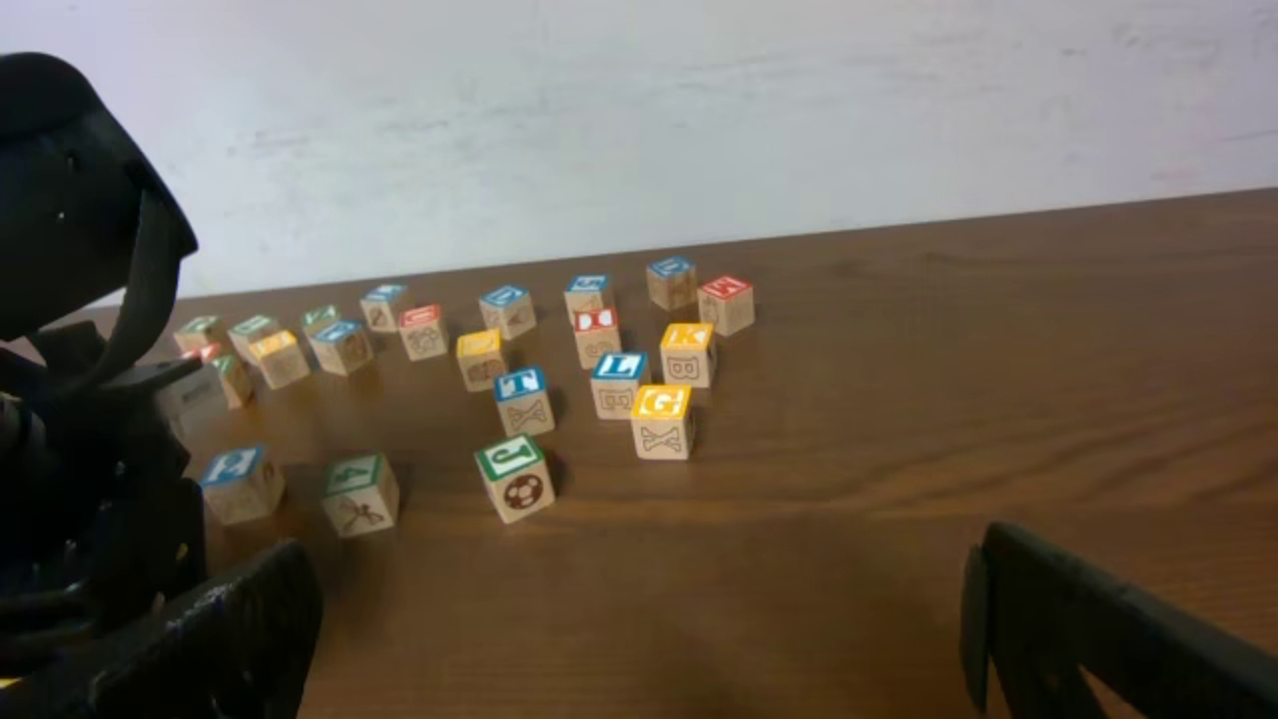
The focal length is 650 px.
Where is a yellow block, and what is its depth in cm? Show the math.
Position in the image: (663, 400)
Edge pixels: (634, 402), (689, 402)
Apparent size = 689 − 634 = 55 px
Physical size ≈ 3.1 cm
Distance = focal length × physical size ÷ apparent size = 650 × 3.1 ÷ 55 = 36.6 cm
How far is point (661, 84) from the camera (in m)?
0.541
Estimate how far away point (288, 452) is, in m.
0.419
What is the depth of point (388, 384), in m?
0.474
